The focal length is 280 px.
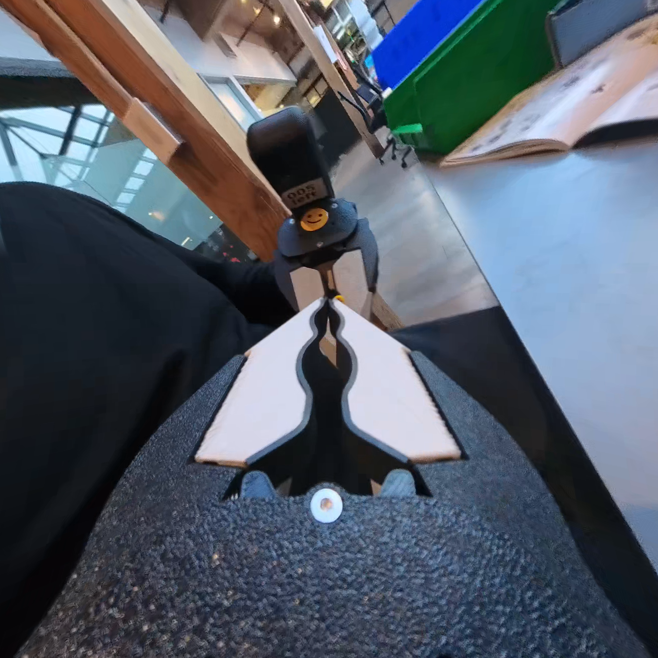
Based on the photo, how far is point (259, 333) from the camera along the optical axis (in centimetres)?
34.7

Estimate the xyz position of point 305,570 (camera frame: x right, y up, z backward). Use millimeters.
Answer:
(-4, -38, -44)

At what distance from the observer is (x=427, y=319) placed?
1252mm

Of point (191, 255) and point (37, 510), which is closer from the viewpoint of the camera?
point (37, 510)

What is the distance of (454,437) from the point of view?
0.069 m

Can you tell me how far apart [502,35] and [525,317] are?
1.291ft

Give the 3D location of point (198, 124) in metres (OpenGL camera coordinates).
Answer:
(-0.326, 0.511, -0.691)

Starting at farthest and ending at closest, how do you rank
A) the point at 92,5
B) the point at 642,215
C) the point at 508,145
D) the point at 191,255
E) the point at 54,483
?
the point at 92,5 → the point at 191,255 → the point at 508,145 → the point at 54,483 → the point at 642,215

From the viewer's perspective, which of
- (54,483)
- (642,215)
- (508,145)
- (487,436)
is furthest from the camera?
(508,145)

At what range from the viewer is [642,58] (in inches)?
8.46

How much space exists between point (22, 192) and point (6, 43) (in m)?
2.944

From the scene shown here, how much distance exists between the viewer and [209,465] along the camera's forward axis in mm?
62

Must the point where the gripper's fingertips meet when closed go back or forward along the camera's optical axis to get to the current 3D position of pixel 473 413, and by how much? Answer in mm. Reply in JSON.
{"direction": "back", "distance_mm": 78}

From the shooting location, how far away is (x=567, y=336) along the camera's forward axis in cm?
13.2

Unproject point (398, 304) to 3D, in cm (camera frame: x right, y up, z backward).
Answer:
(37.1, 13.1, -147.4)

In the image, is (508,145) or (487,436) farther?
(508,145)

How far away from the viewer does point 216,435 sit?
0.068 meters

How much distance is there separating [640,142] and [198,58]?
5.272 m

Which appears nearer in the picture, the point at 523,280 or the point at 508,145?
the point at 523,280

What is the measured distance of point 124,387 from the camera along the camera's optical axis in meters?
0.210

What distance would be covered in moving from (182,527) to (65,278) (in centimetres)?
27.4

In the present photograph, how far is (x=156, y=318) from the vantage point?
261 millimetres

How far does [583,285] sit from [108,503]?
204mm

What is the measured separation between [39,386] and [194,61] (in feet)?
16.733

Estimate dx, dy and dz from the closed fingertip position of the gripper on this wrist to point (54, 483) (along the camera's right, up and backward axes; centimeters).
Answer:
(-16.6, -10.8, -1.4)

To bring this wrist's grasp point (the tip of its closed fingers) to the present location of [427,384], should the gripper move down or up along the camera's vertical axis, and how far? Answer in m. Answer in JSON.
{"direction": "down", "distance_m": 0.031}

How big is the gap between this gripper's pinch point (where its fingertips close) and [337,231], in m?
0.106
